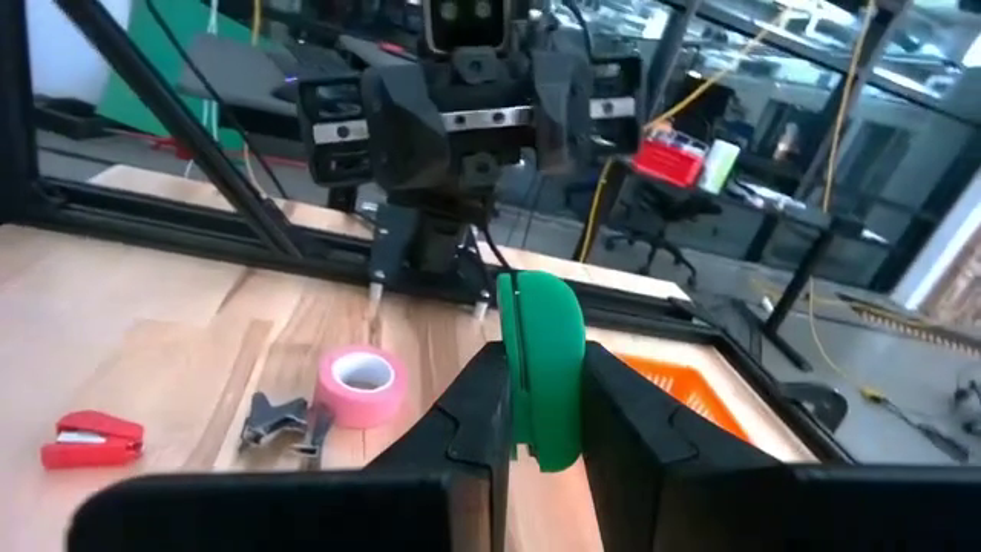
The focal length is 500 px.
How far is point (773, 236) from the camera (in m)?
4.15
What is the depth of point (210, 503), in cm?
3.5
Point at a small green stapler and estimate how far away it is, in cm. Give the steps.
Pixel: (543, 368)
Opposite edges: (536, 270), (558, 472)
Apparent span = √((558 - 536)² + (472 - 270)²) = 203 px
Real span ≈ 3.8 cm
Depth = focal length × real span / apparent span = 500 × 3.8 / 203 = 9.4 cm
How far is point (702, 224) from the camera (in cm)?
401.2
